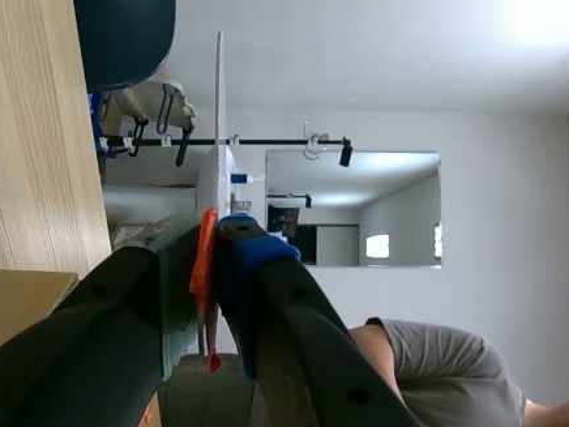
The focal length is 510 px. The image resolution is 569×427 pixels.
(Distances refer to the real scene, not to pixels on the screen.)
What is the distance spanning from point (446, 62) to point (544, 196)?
0.95m

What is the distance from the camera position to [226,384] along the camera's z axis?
3.619ft

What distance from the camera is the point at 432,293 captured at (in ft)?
8.10

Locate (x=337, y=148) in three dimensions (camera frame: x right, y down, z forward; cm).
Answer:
(19.7, -24.5, 193.5)

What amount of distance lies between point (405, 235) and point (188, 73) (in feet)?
4.60

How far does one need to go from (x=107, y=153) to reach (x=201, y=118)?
65.7 cm

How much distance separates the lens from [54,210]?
406 mm

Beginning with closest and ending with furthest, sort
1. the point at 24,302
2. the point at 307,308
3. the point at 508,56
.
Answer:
the point at 307,308
the point at 24,302
the point at 508,56

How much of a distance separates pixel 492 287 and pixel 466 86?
0.95 m

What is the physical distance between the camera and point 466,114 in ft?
8.28

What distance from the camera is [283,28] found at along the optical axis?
1725 millimetres

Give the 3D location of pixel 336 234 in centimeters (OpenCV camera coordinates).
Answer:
(27.2, 11.1, 274.1)

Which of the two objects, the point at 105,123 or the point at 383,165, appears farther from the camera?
the point at 383,165

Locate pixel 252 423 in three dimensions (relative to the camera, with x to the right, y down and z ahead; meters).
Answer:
(-0.067, 0.437, 1.054)

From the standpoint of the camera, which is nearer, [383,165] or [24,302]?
[24,302]

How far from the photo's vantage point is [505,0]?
1564mm

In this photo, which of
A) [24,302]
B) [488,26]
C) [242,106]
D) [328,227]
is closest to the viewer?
[24,302]

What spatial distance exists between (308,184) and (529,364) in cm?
138.6

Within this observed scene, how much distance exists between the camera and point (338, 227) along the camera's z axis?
9.003 feet

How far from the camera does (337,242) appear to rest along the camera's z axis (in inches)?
107.53

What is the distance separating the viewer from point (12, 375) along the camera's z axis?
0.06 m

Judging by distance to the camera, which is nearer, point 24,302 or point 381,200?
point 24,302

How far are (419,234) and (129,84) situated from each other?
2.27 m
